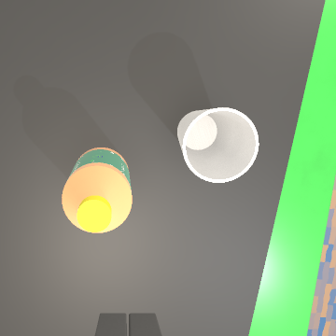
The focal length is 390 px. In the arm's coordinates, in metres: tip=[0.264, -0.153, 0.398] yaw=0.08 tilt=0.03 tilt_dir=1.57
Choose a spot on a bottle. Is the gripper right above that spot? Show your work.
Bottle: pixel (98, 191)
Going straight down, the gripper lands at: (120, 145)
Gap right in the picture ≈ -0.021 m
Gap up in the picture ≈ -0.020 m
Picture right, in the arm's axes = (cos(yaw), sin(yaw)) = (cos(0.08), sin(0.08)) = (0.997, 0.080)
Picture up, in the arm's axes = (-sin(yaw), cos(yaw)) = (-0.080, 0.997)
Move = gap right × picture right + gap up × picture up = -0.021 × (0.997, 0.080) + (-0.020) × (-0.080, 0.997) = (-0.019, -0.022) m
Goal = tip + move = (0.264, -0.153) + (-0.019, -0.022) = (0.245, -0.175) m
Distance to move = √((-0.019)² + (-0.022)²) = 0.029 m
Lined up (within 0.02 m)? 0.029 ≥ 0.02, so no
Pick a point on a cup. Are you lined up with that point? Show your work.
Cup: pixel (218, 143)
Going straight down, the gripper lands at: (120, 145)
Gap right in the picture ≈ 0.115 m
Gap up in the picture ≈ 0.007 m
Picture right, in the arm's axes = (cos(yaw), sin(yaw)) = (cos(0.08), sin(0.08)) = (0.997, 0.080)
Picture up, in the arm's axes = (-sin(yaw), cos(yaw)) = (-0.080, 0.997)
Move = gap right × picture right + gap up × picture up = 0.115 × (0.997, 0.080) + 0.007 × (-0.080, 0.997) = (0.114, 0.016) m
Goal = tip + move = (0.264, -0.153) + (0.114, 0.016) = (0.378, -0.137) m
Distance to move = √(0.114² + 0.016²) = 0.115 m
Lined up (within 0.02 m)? 0.115 ≥ 0.02, so no
